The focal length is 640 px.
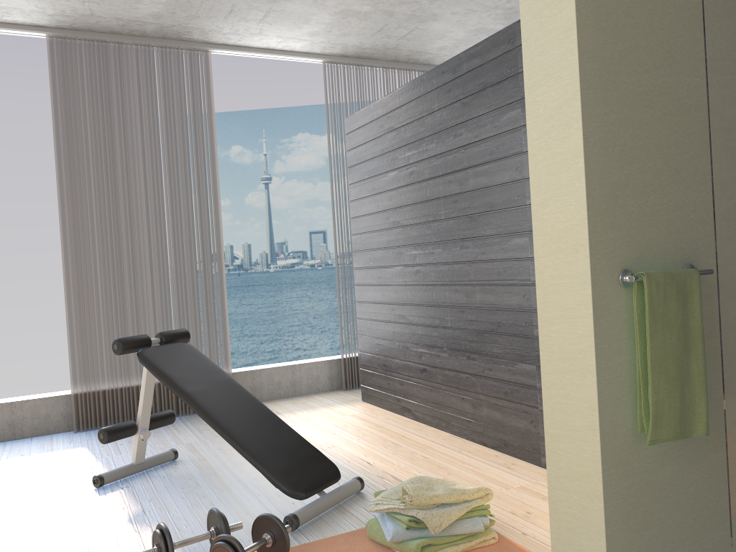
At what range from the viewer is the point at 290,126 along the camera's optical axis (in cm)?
3419

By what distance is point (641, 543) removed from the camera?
5.32 feet

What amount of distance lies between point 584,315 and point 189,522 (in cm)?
192

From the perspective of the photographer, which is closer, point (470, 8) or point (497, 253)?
point (497, 253)

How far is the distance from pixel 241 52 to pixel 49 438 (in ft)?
10.2

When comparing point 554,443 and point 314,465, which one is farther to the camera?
point 314,465

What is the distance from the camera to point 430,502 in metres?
2.22

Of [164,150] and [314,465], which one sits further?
[164,150]

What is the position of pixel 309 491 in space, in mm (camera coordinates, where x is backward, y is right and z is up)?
(-2630, -242, -891)

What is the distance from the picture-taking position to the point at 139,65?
4598 mm

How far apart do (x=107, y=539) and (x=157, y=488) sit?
1.91 ft

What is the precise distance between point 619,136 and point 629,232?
0.24 meters

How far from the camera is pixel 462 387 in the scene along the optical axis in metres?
3.63

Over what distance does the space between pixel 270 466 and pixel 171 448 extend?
4.68ft

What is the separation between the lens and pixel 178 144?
15.5ft

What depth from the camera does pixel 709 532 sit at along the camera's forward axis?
5.70ft

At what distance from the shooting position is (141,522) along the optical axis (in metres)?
2.70

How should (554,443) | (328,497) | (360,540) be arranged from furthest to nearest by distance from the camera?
1. (328,497)
2. (360,540)
3. (554,443)

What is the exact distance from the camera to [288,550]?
2178 mm

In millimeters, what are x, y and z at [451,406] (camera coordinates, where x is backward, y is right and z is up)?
(-3743, 492, -766)

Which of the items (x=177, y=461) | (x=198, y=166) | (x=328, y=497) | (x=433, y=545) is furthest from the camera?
(x=198, y=166)

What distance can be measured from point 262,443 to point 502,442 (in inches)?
50.8

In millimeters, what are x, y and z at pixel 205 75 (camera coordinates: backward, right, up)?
(-4810, -1229, 1516)
